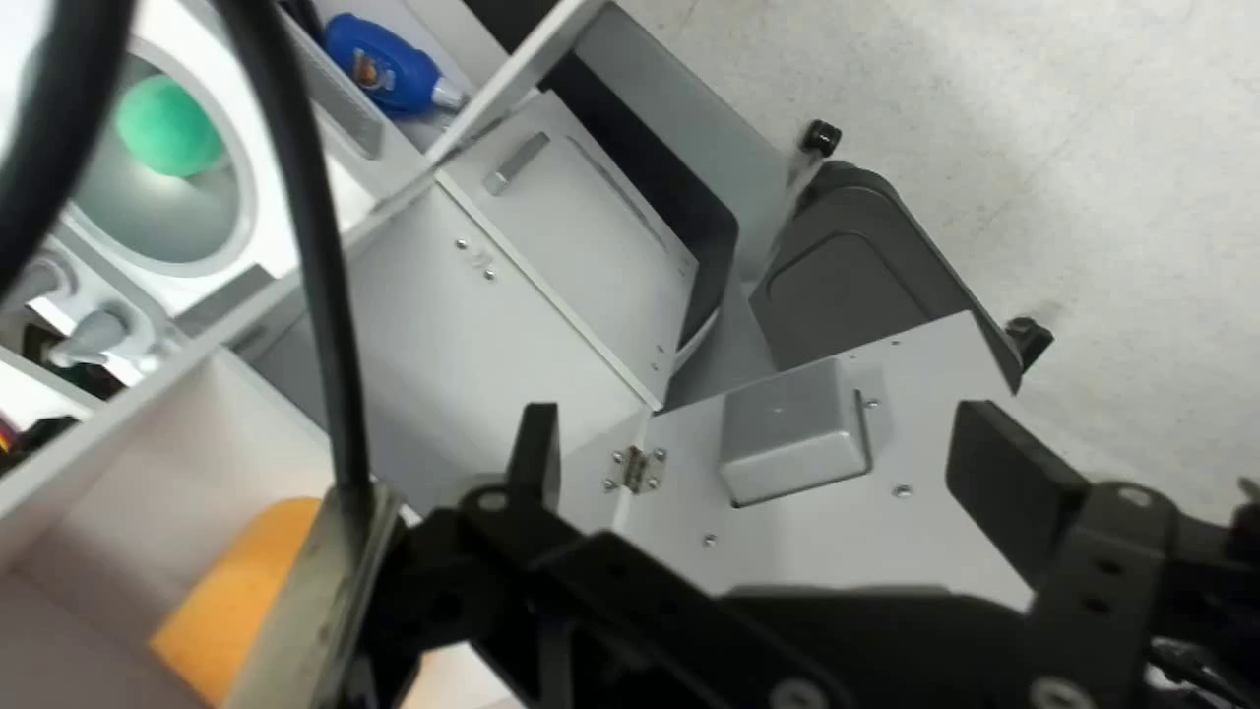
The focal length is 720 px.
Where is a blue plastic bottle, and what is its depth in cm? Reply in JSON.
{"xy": [391, 70], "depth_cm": 61.6}
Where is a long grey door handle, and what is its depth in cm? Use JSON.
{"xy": [500, 178], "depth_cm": 54.0}
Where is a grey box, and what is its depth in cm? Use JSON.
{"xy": [793, 431], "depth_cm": 41.6}
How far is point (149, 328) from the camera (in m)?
0.513
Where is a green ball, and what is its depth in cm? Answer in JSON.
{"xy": [168, 134], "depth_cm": 46.1}
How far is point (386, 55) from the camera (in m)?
0.611
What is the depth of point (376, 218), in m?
0.450
